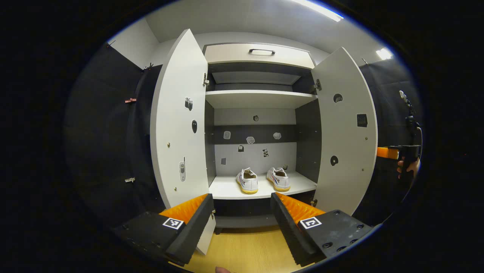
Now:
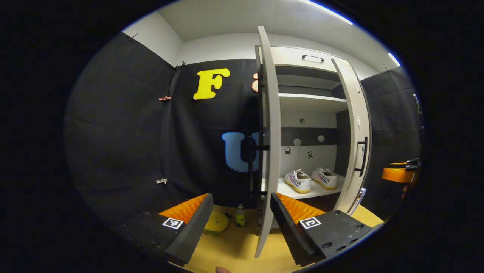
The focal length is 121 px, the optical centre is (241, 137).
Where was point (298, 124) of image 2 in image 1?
[251, 122]
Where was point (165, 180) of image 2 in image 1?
[133, 179]
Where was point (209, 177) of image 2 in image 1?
hidden
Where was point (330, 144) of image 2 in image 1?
[288, 141]
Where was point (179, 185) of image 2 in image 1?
[146, 184]
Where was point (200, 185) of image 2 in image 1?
hidden
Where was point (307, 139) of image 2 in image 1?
[263, 137]
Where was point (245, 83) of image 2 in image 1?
hidden
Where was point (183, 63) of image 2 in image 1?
[150, 64]
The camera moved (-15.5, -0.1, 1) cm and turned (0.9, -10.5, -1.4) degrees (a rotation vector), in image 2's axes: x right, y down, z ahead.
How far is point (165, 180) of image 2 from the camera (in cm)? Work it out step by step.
In image 1: (133, 179)
Lens distortion: too large to triangulate
Depth ~ 72.2 cm
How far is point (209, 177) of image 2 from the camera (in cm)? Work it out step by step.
In image 1: hidden, so can't triangulate
Depth ~ 82.3 cm
